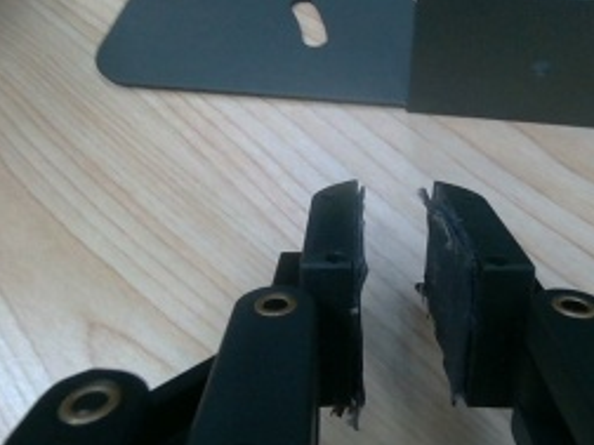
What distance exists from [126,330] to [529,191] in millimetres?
104

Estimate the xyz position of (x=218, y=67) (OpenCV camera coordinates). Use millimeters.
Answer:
(-24, -49, 161)

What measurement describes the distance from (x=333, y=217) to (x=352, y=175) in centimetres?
5.7

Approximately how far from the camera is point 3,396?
4.61 inches

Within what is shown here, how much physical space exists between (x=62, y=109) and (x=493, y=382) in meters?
0.144

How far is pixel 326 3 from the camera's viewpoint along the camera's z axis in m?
0.172

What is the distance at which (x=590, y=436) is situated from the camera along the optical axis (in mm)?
51

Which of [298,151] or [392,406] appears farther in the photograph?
[298,151]

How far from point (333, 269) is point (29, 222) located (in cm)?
10.2

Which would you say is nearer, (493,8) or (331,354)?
(331,354)

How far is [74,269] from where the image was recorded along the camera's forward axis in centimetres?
13.1

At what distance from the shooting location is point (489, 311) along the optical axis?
71 millimetres

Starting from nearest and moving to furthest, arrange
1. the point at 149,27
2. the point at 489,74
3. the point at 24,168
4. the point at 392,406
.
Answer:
the point at 392,406, the point at 489,74, the point at 24,168, the point at 149,27

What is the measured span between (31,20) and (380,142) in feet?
0.440

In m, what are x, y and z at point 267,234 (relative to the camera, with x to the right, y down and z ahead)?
(-0.007, 0.003, 0.130)

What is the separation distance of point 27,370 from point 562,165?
0.138 metres

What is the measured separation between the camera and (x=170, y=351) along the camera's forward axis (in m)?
0.117

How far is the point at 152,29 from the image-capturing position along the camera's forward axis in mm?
173

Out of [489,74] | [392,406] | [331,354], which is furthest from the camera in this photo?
[489,74]

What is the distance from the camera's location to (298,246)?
0.127 metres

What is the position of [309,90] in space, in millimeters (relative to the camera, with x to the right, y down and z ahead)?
(4, -39, 151)

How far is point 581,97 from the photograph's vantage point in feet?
0.413

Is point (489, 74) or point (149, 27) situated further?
point (149, 27)
